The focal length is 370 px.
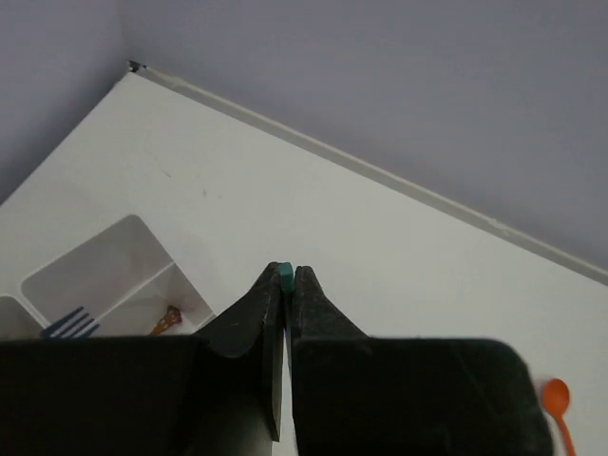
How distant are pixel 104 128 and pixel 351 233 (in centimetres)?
34.8

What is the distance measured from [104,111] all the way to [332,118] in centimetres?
30.9

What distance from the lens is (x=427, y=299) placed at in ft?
1.585

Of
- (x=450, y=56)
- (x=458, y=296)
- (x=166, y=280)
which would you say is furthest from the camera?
(x=458, y=296)

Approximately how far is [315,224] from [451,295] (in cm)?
20.6

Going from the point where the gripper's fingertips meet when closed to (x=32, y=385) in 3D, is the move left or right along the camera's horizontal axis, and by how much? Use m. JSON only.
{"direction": "left", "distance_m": 0.018}

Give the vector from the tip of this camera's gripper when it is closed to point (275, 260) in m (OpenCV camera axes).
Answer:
(-0.033, 0.017, 0.302)

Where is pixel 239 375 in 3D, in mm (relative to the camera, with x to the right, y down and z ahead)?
(-11, 23, 59)

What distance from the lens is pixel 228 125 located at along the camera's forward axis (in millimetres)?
531

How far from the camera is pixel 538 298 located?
1.753 feet

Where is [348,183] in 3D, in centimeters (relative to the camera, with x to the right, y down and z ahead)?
(6.0, -7.2, 54.1)

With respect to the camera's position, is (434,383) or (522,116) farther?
(522,116)

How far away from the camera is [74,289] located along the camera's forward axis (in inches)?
11.79

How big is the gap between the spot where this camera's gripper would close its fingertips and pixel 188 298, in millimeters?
230

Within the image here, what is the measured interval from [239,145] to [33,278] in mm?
323

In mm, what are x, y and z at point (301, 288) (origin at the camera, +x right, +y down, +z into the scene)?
(-2, 17, 116)

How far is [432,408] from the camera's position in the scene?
0.030 metres

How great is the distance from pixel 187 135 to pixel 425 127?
1.062 feet

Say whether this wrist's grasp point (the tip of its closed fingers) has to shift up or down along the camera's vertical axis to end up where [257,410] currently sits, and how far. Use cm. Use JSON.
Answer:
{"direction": "down", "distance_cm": 2.1}

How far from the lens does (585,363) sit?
50.1cm

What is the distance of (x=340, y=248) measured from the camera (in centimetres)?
48.5

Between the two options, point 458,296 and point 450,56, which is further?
point 458,296

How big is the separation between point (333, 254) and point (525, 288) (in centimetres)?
29.5

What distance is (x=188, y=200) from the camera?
0.458m

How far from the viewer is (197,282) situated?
0.413m

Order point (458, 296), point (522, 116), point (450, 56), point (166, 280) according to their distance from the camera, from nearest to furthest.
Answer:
point (166, 280) < point (450, 56) < point (522, 116) < point (458, 296)
